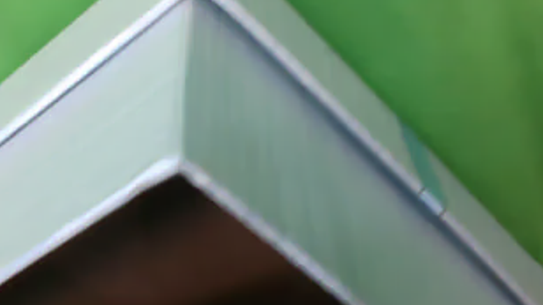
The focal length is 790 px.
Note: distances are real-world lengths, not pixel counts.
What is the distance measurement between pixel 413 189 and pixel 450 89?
0.039 metres

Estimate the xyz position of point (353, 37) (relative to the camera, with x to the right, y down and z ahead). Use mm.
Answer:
(20, -29, 202)

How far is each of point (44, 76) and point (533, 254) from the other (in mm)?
154

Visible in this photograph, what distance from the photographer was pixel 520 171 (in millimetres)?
229

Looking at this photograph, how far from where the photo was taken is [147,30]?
0.155 m

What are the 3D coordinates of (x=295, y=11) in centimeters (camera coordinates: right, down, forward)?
(0.6, -3.4, 19.5)

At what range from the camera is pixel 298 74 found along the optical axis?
0.165m

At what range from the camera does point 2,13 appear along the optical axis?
0.632 ft

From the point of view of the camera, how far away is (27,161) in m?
0.155

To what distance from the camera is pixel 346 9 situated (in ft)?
0.645

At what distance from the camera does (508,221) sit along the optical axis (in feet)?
0.781

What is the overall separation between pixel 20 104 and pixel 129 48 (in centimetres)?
3.5

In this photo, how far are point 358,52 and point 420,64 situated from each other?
0.016m

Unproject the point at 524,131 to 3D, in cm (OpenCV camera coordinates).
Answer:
(6.6, -0.6, 22.0)

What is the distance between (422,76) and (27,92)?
9.9 centimetres

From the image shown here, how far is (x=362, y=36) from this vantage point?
201mm

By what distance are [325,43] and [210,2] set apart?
0.049 metres

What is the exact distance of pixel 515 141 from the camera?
0.222 metres
